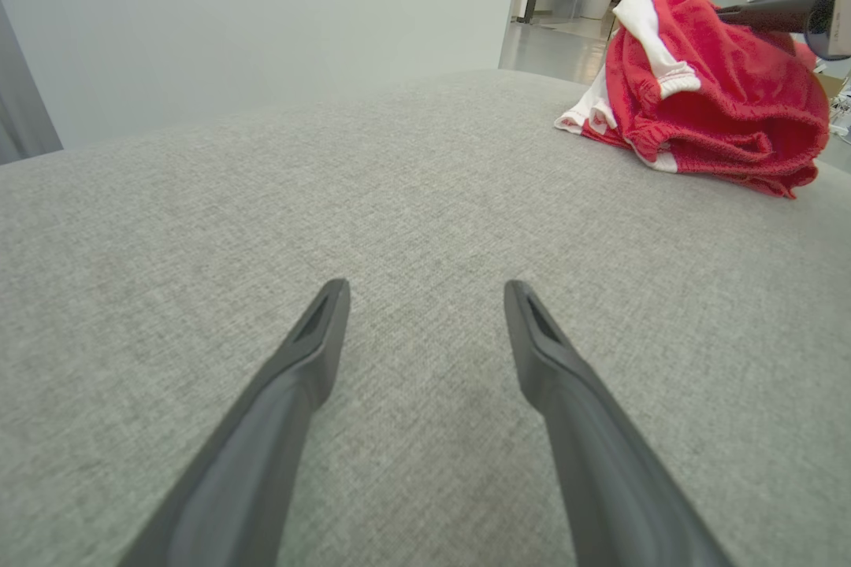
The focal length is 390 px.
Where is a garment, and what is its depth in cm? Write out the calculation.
Position in the image: (714, 94)
Endpoints: (607, 53), (824, 146)
Size in the image = sqrt((824 - 607)^2 + (146 - 53)^2) = 236 px
Physical size ≈ 14.4 cm
Distance = focal length * physical size / size in the image = 390 * 14.4 / 236 = 23.8 cm
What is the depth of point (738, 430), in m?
0.105
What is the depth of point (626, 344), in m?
0.122
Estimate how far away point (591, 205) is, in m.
0.191
